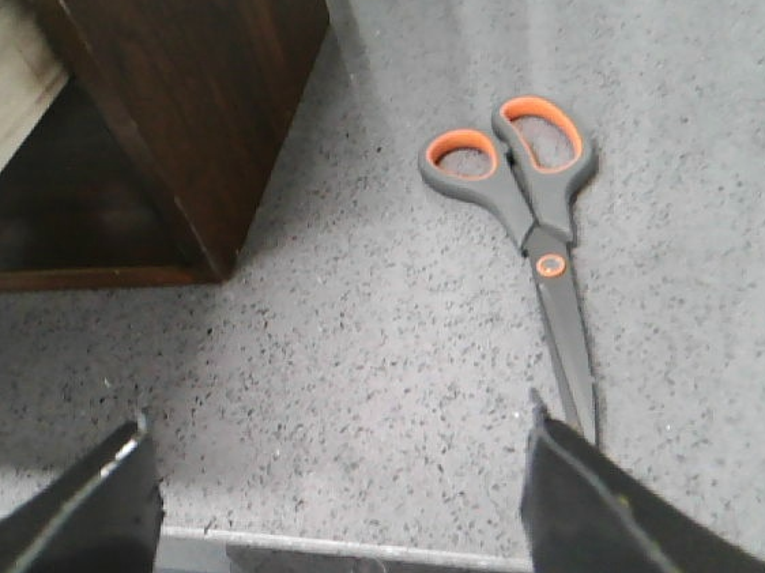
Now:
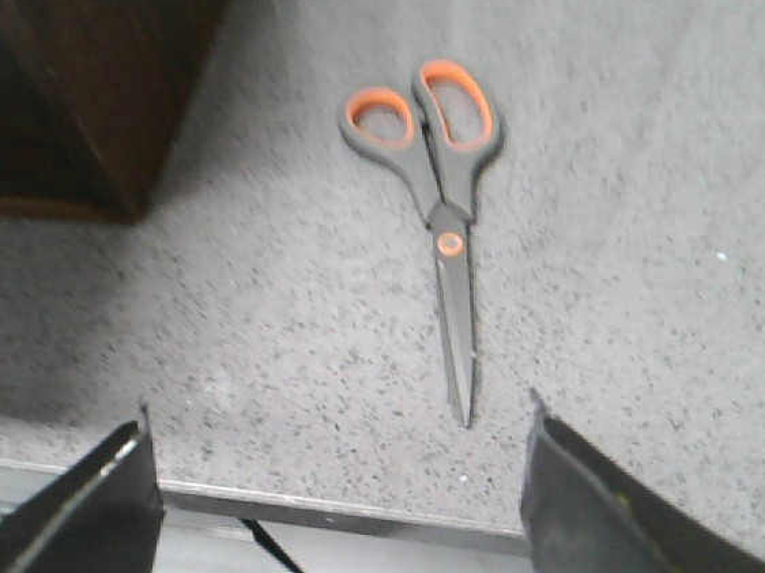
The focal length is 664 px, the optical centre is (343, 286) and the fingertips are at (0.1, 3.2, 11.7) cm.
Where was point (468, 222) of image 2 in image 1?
[569, 244]
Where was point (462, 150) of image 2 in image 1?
[552, 173]
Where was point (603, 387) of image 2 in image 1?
[758, 404]
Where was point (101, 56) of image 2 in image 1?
[183, 118]
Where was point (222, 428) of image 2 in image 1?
[314, 475]
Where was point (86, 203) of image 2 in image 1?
[176, 266]
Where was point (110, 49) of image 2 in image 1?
[193, 113]
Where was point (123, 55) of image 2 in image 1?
[205, 119]
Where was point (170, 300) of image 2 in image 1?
[258, 350]
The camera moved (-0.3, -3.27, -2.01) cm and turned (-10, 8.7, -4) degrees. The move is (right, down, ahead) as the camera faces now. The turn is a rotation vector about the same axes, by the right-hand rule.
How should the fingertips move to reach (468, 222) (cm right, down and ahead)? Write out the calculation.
Same point in image 1: (569, 244)
Lens distortion: small
With the camera's turn undone = (569, 244) rotated by (10, -8.7, 4) degrees = (471, 141)
Parallax in y = 141 − 222 = -81 px
Pixels from centre = 141 − 286 = -145 px
Depth = (focal length × move down − pixels from centre × move ahead) / parallax = (664 × (-3.27) − (-145) × (-2.01)) / (-81) = (-2171.28 − 291.45) / (-81) = -2462.73 / (-81) = 30.4 cm
Right of the camera = (x − centre x) × depth / focal length = (468 − 343) × 30.4 / 664 = 5.7 cm
Down from the camera = (y − centre y) × depth / focal length = (222 − 286) × 30.4 / 664 = -2.9 cm
Offset = (right, down, depth) − fingertips = (5.7, -2.9, 30.4) − (0.1, 3.2, 11.7) = (5.6, -6.1, 18.7) cm
Would the fingertips close on that exact spot? no
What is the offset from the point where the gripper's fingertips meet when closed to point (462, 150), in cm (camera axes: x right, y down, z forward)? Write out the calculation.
Same point in image 1: (552, 173)
Lens distortion: small
With the camera's turn undone = (552, 173) rotated by (10, -8.7, 4) degrees = (463, 67)
Parallax in y = 67 − 150 = -83 px
Pixels from centre = 67 − 286 = -219 px
Depth = (focal length × move down − pixels from centre × move ahead) / parallax = (664 × (-3.27) − (-219) × (-2.01)) / (-83) = (-2171.28 − 440.19) / (-83) = -2611.47 / (-83) = 31.5 cm
Right of the camera = (x − centre x) × depth / focal length = (462 − 343) × 31.5 / 664 = 5.6 cm
Down from the camera = (y − centre y) × depth / focal length = (150 − 286) × 31.5 / 664 = -6.5 cm
Offset = (right, down, depth) − fingertips = (5.6, -6.5, 31.5) − (0.1, 3.2, 11.7) = (5.5, -9.7, 19.8) cm
Would the fingertips close on that exact spot? no
